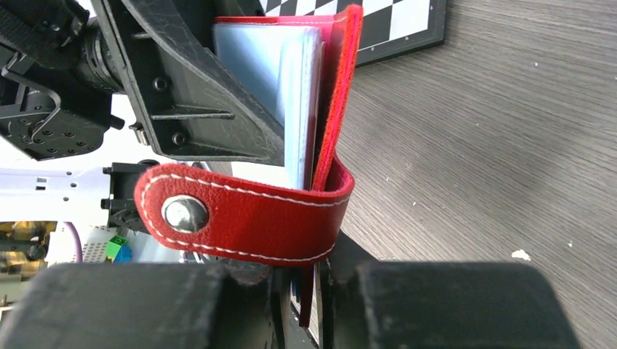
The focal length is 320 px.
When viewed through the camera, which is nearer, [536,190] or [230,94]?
[230,94]

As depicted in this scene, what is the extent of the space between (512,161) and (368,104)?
0.142 m

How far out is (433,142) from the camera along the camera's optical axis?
0.260 meters

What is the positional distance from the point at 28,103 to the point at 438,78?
32.3 cm

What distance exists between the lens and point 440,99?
0.261 meters

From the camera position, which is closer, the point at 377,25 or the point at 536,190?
the point at 536,190

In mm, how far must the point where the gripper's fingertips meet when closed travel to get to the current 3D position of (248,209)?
81

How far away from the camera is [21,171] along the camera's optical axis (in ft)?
1.137

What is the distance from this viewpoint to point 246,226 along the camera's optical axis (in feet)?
0.233

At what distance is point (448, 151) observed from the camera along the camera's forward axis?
0.250 meters

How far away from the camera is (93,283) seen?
3.2 centimetres

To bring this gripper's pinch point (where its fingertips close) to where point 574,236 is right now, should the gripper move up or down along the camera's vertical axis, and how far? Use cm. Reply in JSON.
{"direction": "down", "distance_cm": 2.0}

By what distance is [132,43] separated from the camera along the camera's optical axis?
0.490 ft

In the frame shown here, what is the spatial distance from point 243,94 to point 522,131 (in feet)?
0.630

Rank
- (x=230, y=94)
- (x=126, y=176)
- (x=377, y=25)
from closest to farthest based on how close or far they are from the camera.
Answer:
(x=230, y=94) → (x=377, y=25) → (x=126, y=176)

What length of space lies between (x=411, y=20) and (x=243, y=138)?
0.203 metres

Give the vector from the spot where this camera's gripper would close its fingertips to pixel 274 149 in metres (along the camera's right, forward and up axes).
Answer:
(-0.013, -0.004, 0.029)

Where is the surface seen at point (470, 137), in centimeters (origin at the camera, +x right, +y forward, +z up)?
(12.3, 24.0, 2.9)

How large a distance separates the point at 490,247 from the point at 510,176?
51 millimetres

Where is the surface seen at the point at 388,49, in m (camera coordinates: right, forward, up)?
(0.070, 0.283, 0.114)

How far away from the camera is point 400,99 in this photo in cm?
29.0

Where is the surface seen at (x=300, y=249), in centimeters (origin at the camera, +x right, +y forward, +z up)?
(-0.2, 7.6, -1.8)

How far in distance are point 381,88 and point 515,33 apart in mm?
114

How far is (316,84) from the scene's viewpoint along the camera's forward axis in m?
0.088

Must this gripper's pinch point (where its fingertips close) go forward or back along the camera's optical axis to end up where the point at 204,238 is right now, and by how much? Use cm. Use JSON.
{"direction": "back", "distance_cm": 7.8}

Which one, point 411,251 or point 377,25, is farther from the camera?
point 377,25

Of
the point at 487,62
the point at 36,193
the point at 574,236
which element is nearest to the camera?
the point at 574,236
